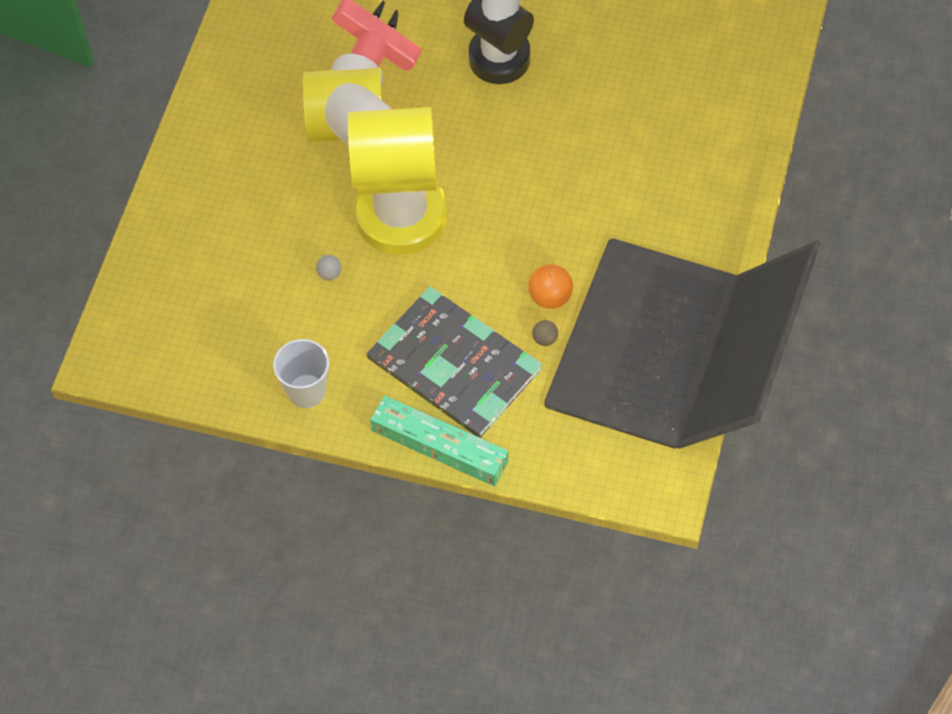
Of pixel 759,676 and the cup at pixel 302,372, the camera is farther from pixel 759,676.
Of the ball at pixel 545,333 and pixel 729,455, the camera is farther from pixel 729,455.
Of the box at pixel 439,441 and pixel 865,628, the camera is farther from pixel 865,628.
